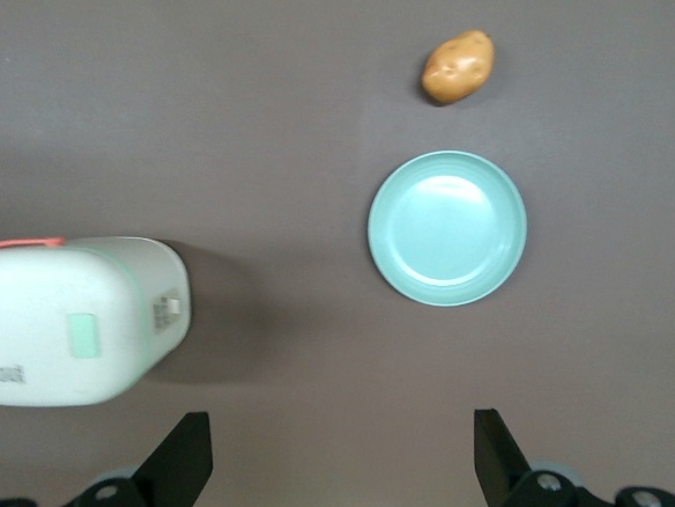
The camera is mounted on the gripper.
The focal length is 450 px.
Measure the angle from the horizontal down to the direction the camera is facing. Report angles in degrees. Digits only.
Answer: 80
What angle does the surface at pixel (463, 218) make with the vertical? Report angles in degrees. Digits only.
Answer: 87
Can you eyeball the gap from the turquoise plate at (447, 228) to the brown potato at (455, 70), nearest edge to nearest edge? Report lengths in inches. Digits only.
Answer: 2.3
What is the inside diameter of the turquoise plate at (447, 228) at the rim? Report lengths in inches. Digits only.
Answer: 7.3
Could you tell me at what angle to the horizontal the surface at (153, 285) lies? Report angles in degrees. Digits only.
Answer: 86
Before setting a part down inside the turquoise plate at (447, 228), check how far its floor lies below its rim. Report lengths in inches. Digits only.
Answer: 0.6
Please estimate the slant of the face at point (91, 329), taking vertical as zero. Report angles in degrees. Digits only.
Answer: 84
